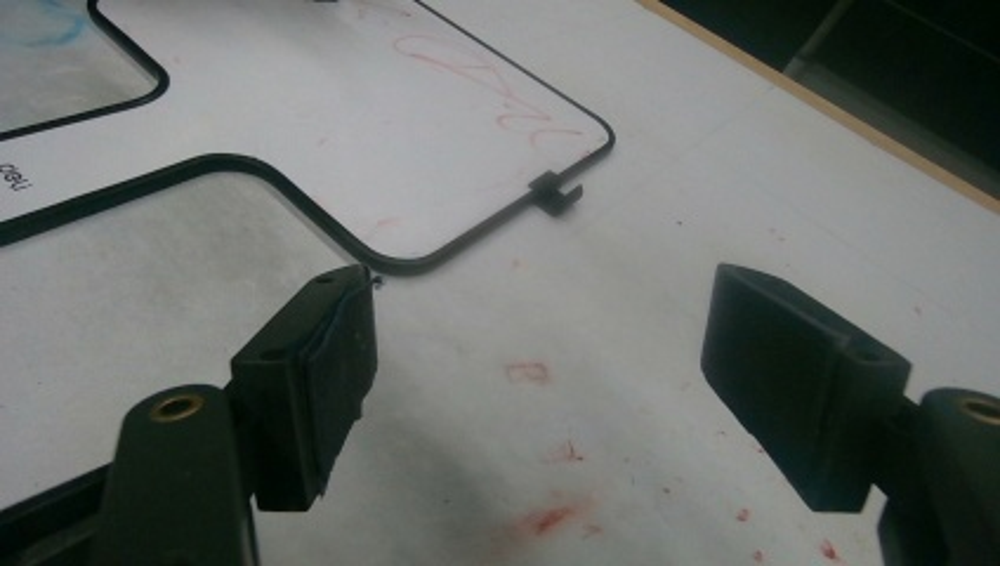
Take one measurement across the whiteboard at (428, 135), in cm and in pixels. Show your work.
Real size ~ 21.1 cm
Endpoints: (99, 114), (610, 147)
Size in pixels = sqrt((610 - 99)**2 + (147 - 114)**2) = 512 px
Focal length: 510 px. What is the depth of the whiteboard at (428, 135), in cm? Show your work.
Depth = focal length * real size / size in pixels = 510 * 21.1 / 512 = 21.0 cm
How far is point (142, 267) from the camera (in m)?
0.149
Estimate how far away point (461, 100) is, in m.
0.246
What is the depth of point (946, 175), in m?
0.412
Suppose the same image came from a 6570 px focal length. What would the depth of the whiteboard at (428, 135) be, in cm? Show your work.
Depth = focal length * real size / size in pixels = 6570 * 21.1 / 512 = 270.8 cm
